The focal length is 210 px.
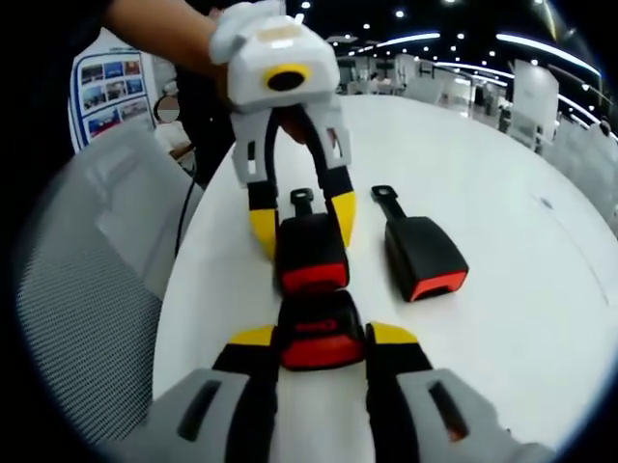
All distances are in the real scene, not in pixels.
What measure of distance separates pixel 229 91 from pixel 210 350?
0.594 ft

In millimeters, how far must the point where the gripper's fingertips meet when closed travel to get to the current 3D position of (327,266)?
43

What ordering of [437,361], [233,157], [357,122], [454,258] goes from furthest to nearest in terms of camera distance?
[357,122] → [233,157] → [454,258] → [437,361]

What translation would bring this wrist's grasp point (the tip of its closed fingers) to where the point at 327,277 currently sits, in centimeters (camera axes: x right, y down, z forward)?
(0.4, -3.6, 0.6)

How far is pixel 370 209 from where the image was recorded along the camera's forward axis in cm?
21.8

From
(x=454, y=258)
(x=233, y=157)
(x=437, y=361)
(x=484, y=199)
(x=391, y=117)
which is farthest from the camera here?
(x=391, y=117)

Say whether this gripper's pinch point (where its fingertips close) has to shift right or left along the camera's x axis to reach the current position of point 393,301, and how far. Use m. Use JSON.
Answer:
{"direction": "right", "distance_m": 0.053}

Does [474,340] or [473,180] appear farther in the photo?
[473,180]

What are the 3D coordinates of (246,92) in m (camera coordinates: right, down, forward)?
(-0.043, -0.090, 0.098)

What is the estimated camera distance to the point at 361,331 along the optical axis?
0.107 meters

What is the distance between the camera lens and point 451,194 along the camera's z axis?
0.748 ft

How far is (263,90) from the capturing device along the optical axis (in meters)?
0.099

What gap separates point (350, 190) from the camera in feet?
0.536

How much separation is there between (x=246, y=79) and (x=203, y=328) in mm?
179

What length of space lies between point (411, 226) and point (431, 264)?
1.74 inches

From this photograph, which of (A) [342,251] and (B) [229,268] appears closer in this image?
(A) [342,251]

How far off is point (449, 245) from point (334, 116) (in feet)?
0.452

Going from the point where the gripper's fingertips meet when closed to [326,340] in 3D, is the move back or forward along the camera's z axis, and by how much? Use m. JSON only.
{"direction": "back", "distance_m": 0.025}

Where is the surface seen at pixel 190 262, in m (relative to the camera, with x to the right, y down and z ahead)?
(-0.133, 0.027, 0.188)

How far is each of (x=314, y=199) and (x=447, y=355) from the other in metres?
0.212

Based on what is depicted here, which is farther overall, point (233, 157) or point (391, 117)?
point (391, 117)

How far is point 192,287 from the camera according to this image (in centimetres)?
16.4

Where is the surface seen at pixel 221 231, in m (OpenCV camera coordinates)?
(-0.109, -0.006, 0.219)

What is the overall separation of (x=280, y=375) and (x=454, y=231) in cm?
20.6

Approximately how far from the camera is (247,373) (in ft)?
0.202

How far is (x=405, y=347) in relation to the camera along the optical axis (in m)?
0.076

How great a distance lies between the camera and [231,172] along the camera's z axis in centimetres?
34.6
